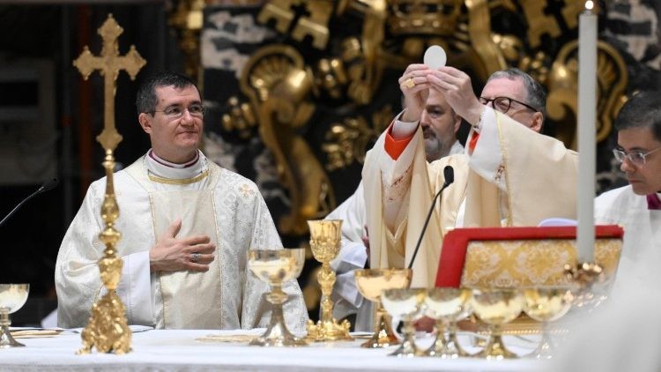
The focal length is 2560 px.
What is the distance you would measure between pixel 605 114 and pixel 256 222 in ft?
14.4

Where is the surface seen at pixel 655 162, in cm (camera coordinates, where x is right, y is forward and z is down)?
(99, 784, -7)

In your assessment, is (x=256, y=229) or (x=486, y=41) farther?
(x=486, y=41)

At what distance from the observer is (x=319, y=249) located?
6703mm

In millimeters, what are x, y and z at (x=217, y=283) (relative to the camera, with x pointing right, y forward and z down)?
(-421, 9500, 362)

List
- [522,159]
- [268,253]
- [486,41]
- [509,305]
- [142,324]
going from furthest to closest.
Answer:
[486,41] > [142,324] > [522,159] > [268,253] > [509,305]

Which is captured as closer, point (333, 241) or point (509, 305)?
point (509, 305)

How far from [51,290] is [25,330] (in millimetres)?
8707

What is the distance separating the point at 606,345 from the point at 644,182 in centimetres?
563

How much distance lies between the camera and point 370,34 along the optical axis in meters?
14.1

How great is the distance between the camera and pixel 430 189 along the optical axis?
322 inches

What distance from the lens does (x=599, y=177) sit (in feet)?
45.5

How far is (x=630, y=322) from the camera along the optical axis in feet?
7.36

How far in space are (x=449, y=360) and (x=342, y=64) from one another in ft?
30.1

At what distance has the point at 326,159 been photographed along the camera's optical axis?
576 inches

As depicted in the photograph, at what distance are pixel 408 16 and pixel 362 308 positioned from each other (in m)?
2.71

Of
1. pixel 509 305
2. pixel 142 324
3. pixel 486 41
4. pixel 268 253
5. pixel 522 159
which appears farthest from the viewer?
pixel 486 41

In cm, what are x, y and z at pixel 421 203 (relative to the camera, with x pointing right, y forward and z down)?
(28, 796, 5)

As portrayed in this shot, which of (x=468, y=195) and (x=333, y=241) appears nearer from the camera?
(x=333, y=241)

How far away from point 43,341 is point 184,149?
9.30 ft

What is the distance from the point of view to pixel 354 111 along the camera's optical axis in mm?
14594

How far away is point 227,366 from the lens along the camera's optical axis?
17.6ft

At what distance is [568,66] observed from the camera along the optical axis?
13.9 meters
